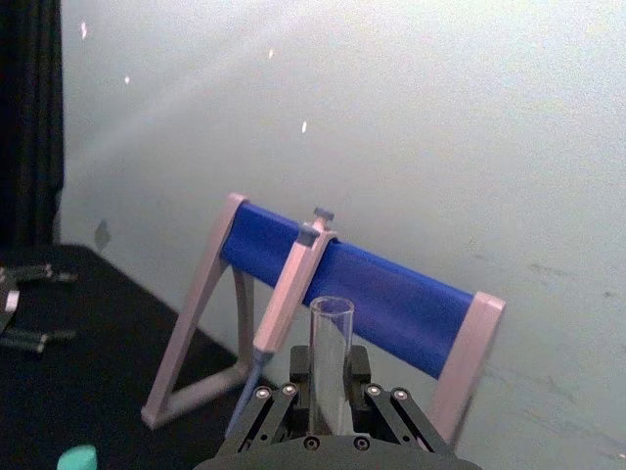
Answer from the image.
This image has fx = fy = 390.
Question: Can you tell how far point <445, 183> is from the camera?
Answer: Point <445, 183> sits about 39.4 centimeters away.

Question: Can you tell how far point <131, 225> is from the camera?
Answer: Point <131, 225> sits about 75.9 centimeters away.

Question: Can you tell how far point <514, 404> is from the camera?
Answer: Point <514, 404> sits about 37.4 centimeters away.

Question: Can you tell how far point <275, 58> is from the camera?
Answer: Point <275, 58> sits about 51.1 centimeters away.

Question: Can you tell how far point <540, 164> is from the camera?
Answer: Point <540, 164> sits about 34.3 centimeters away.

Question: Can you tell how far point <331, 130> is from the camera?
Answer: Point <331, 130> sits about 47.0 centimeters away.

